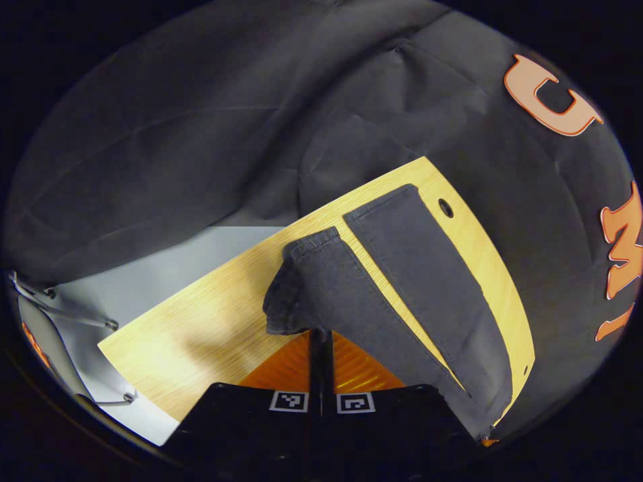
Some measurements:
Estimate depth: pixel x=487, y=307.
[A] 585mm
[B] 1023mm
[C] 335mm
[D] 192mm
[C] 335mm

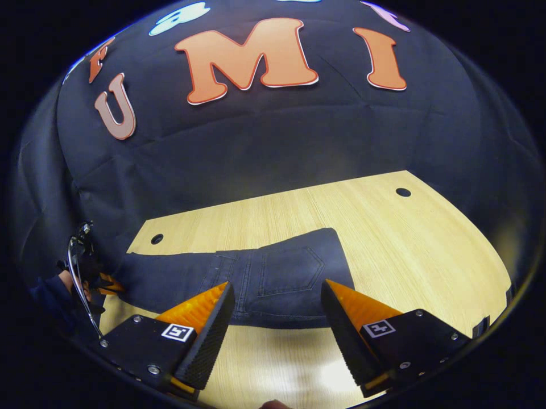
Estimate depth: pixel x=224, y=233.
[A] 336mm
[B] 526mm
[B] 526mm

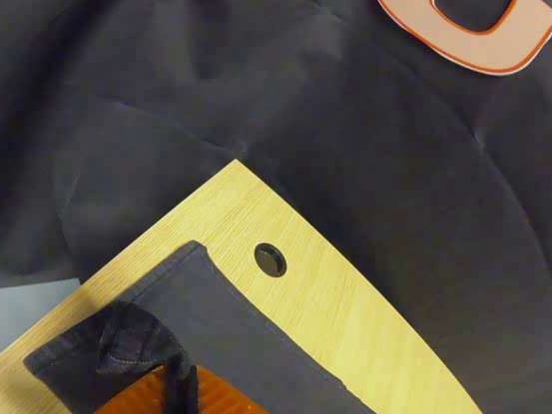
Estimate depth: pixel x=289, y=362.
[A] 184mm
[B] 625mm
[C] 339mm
[C] 339mm

